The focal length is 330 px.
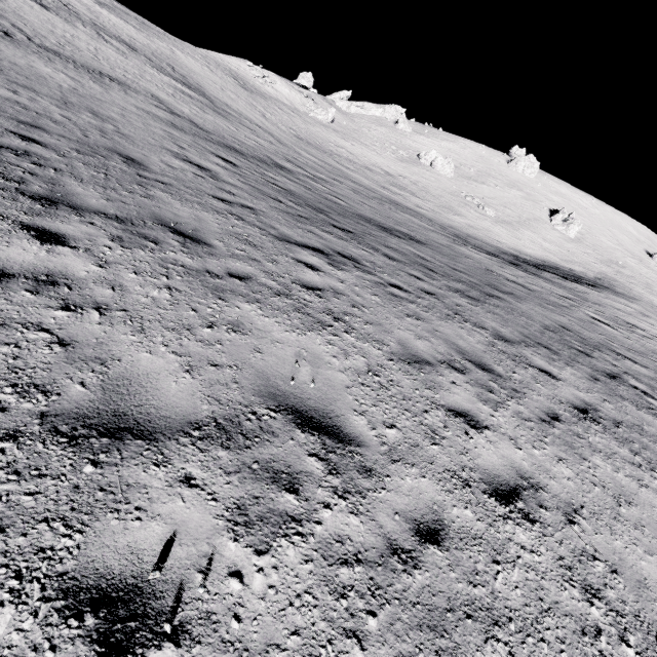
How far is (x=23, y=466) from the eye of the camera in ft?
6.64

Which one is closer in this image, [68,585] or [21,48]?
[68,585]

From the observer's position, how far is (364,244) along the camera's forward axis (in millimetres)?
10516

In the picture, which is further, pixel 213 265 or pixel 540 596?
pixel 213 265

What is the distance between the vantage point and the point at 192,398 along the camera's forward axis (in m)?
2.93

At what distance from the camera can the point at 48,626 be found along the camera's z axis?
5.18ft

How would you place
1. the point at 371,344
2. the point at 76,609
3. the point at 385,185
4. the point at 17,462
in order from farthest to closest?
the point at 385,185 → the point at 371,344 → the point at 17,462 → the point at 76,609

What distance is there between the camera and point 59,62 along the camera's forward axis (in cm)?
1375

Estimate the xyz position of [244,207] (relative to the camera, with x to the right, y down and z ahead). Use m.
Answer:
(-2.15, -3.10, 8.45)

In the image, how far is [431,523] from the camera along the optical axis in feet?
9.74

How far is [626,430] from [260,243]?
8294 millimetres

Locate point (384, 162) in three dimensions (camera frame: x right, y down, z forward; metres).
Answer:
(8.59, -25.46, 50.44)

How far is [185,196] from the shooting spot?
23.8ft

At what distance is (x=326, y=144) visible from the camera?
44281 mm

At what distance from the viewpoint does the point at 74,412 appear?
2.41 metres

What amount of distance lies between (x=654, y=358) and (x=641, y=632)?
15988 mm

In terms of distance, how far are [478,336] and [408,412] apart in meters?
4.22

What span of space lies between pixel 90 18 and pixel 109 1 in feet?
93.1

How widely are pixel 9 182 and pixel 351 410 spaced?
5.67 metres

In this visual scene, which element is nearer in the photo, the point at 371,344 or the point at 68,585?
the point at 68,585

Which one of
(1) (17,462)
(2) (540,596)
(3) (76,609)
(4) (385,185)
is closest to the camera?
(3) (76,609)

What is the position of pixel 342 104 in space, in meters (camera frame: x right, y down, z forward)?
(3.03, -49.03, 71.81)

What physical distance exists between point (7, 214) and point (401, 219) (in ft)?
66.9
